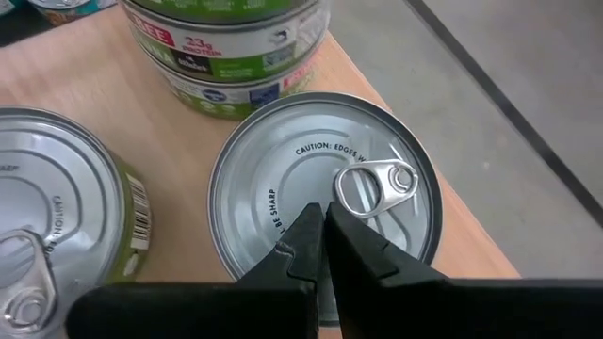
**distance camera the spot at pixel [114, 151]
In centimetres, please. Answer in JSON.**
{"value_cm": 13.8}

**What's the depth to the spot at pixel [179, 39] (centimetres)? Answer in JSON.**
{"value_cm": 9.0}

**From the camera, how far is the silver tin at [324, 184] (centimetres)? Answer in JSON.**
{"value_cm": 11.0}

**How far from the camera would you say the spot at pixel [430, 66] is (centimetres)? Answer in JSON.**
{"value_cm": 126.3}

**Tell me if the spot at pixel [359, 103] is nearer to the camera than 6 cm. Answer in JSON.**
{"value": false}

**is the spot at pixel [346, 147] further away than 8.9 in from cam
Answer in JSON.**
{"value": false}

